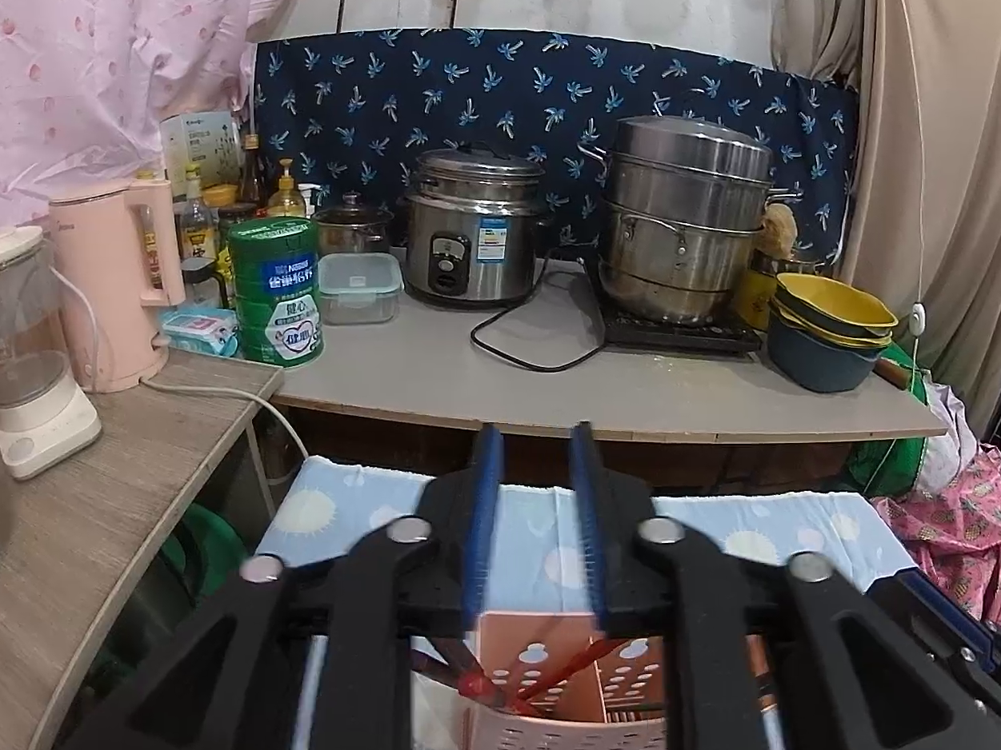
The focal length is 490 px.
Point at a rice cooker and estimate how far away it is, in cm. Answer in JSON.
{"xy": [470, 229], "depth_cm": 79.4}
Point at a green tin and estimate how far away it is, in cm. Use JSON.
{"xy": [278, 289], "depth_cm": 56.5}
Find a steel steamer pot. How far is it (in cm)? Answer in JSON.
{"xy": [682, 221], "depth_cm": 71.1}
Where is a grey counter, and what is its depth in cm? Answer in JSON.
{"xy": [694, 397], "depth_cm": 66.8}
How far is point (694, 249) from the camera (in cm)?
72.3
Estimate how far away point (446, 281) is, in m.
0.819
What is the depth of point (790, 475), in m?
0.776
